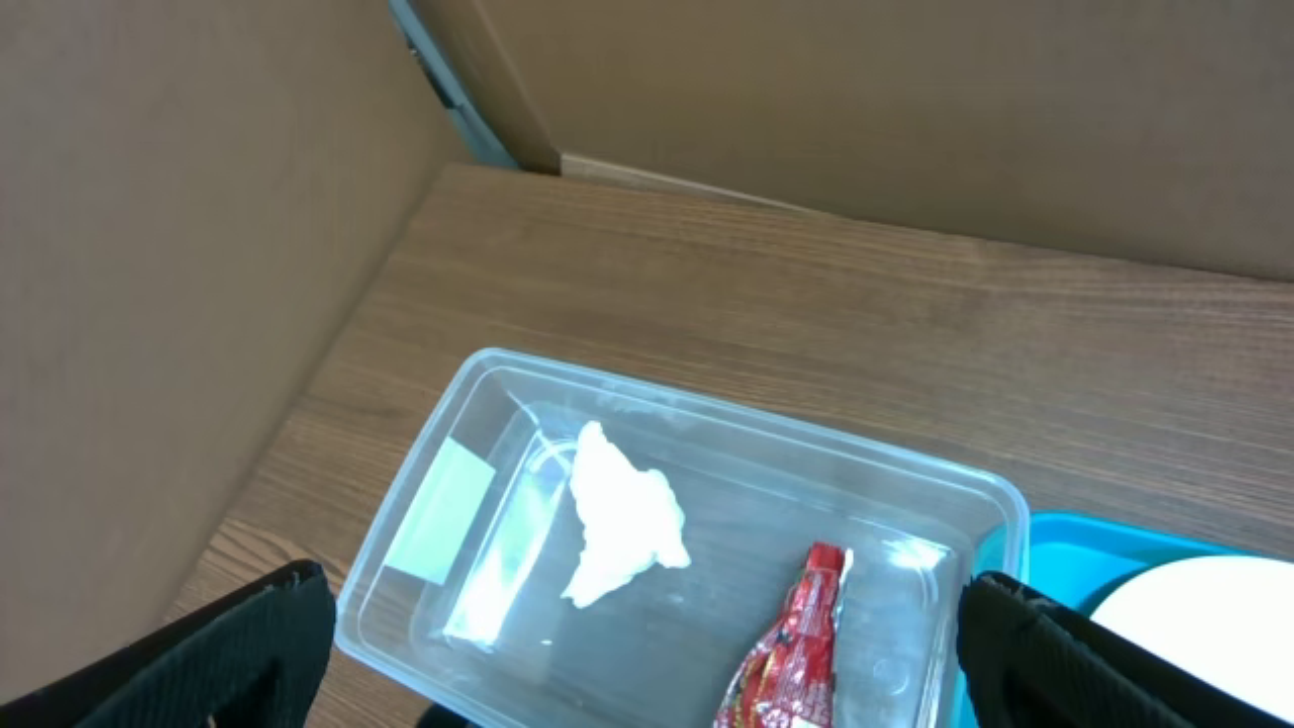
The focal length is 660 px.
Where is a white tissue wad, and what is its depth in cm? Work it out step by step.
Location: (627, 506)
Opposite edges: (578, 514), (681, 521)
Apparent span = √((681 − 578)² + (521 − 514)²) = 103 px
Actual span ≈ 6.2 cm
Distance = focal length × actual span ÷ apparent span = 660 × 6.2 ÷ 103 = 39.7 cm
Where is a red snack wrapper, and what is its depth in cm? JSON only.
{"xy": [779, 696], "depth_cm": 34.4}
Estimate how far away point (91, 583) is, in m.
0.456
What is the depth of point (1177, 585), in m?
0.336
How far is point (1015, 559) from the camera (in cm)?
28.9
